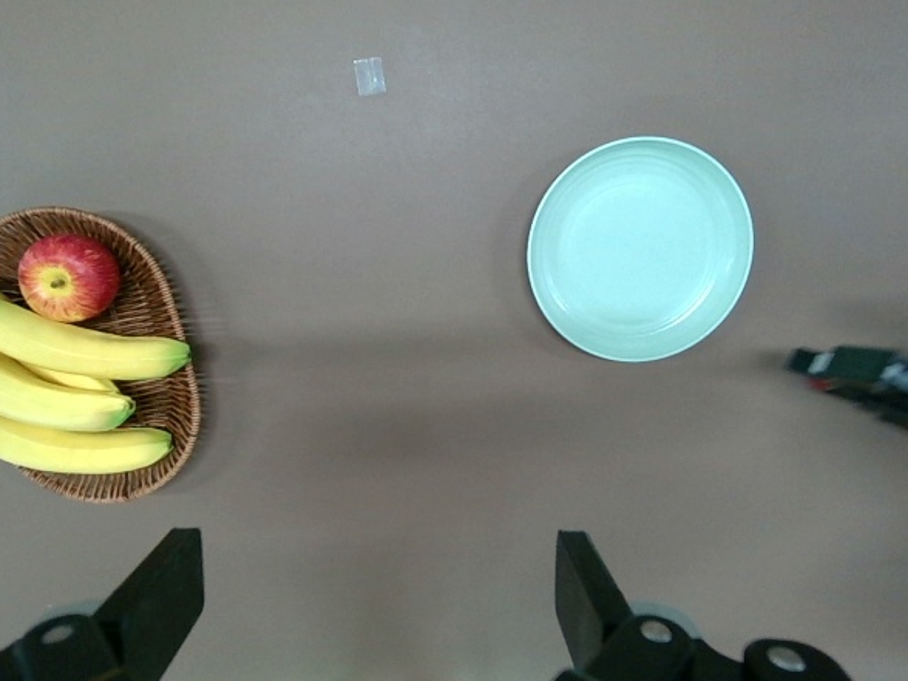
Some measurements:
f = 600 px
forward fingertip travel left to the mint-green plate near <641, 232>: 37.9 centimetres
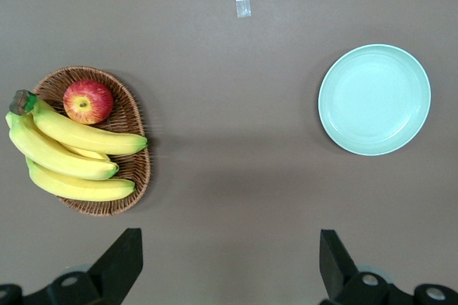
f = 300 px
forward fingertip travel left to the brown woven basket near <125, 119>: 38.0 centimetres
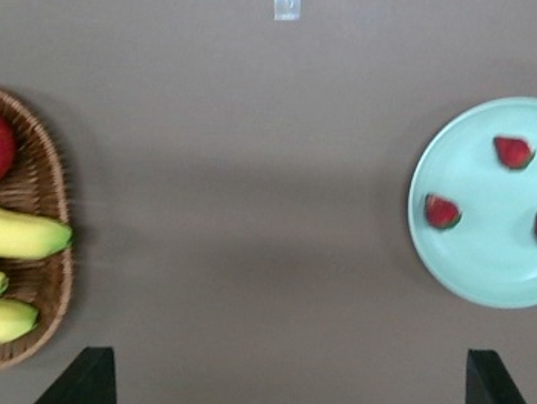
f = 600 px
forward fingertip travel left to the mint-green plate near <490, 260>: 39.9 centimetres
